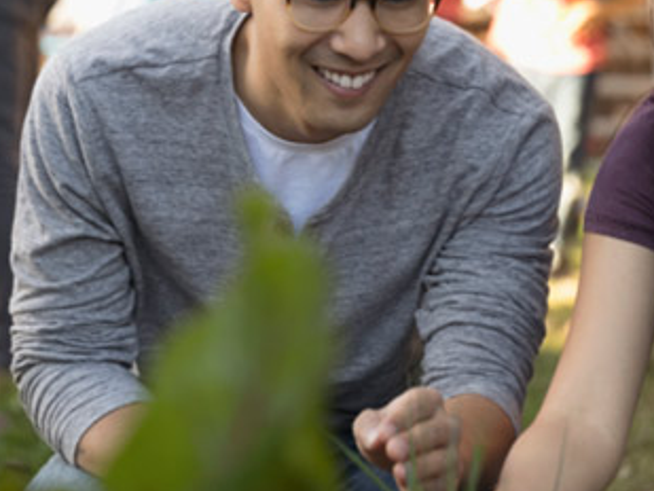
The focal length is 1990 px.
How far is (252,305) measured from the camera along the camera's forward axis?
470 millimetres

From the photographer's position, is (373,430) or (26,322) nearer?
(373,430)

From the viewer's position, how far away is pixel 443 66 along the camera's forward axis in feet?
7.07

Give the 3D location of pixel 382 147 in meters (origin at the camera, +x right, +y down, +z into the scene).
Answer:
(0.06, -0.10, 2.13)

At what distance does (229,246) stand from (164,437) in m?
1.65

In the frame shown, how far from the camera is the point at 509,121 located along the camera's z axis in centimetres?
214

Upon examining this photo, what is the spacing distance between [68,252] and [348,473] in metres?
0.39

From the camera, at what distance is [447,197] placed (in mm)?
2144

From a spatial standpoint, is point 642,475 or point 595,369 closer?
point 595,369

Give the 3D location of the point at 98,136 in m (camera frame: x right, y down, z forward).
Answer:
(-0.24, -0.11, 2.09)

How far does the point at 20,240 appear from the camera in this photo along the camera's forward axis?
2.13 meters

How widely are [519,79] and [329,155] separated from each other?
23 cm

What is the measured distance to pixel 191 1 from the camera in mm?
2246

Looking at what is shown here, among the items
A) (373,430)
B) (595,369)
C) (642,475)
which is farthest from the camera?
(642,475)

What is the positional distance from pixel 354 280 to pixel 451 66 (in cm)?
25

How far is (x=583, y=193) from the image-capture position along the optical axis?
7235mm

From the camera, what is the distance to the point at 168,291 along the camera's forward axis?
2193 mm

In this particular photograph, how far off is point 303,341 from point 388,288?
1696 mm

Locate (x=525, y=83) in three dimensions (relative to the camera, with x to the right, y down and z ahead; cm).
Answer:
(22, -18, 221)

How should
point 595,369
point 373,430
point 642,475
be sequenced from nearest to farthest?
1. point 373,430
2. point 595,369
3. point 642,475

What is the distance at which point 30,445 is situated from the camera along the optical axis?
3.75 metres

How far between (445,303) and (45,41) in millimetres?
5434

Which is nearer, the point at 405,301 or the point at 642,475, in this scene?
the point at 405,301
